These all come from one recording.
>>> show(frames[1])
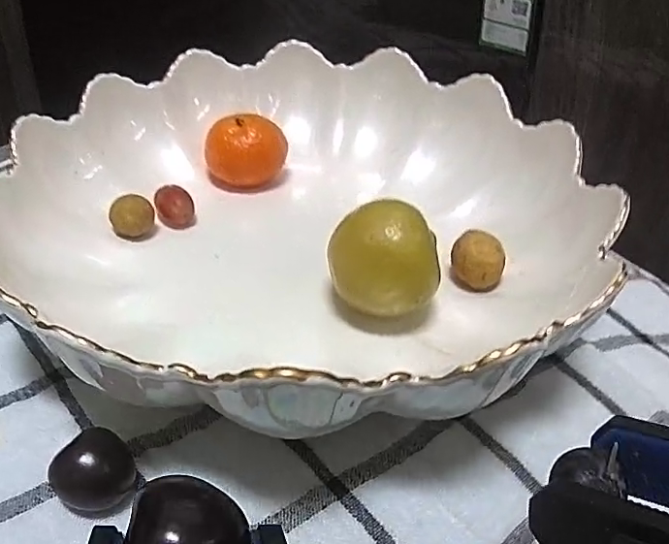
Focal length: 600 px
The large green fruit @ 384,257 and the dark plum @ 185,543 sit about 0.147 meters from each other.
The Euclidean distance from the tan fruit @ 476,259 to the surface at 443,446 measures 0.089 meters.
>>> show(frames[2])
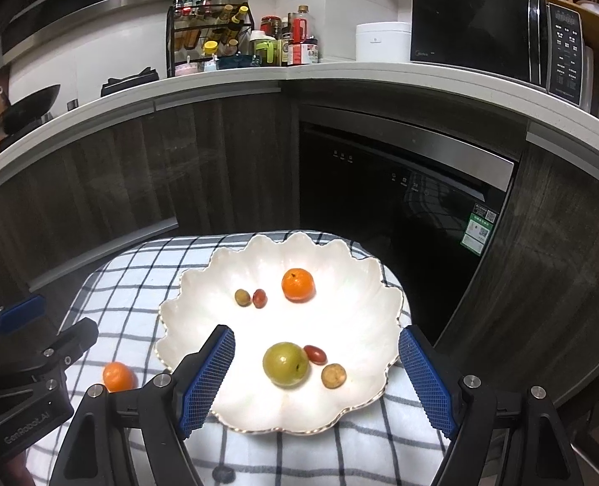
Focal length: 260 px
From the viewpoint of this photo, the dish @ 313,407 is 0.224 meters away.
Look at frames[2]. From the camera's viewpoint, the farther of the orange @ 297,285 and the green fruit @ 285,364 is the orange.
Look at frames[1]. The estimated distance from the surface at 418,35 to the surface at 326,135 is 0.242 meters.
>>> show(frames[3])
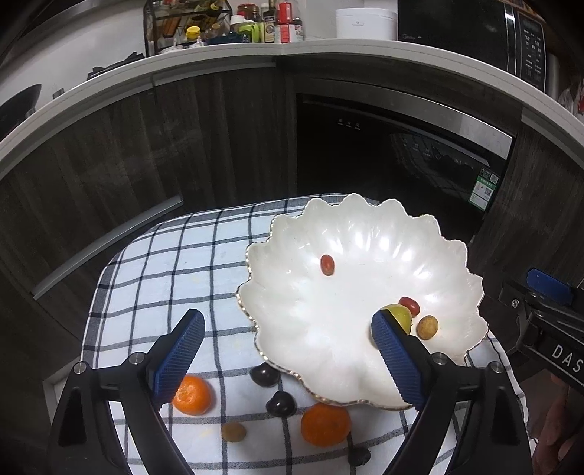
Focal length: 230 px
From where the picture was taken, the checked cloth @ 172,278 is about 0.300 meters away.
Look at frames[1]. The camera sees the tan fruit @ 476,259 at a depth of 0.263 meters.
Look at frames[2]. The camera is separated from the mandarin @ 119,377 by 0.223 meters.
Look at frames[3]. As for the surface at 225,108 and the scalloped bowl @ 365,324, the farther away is the surface at 225,108.
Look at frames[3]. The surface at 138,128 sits 0.399 meters from the camera.
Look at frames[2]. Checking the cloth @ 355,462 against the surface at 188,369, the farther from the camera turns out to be the cloth @ 355,462.
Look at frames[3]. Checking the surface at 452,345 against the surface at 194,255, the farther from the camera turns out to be the surface at 194,255.
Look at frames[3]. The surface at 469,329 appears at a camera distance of 0.176 meters.
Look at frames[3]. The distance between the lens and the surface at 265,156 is 0.715 meters.
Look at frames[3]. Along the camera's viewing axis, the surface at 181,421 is 0.157 meters out.
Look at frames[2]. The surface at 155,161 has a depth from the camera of 0.581 meters.
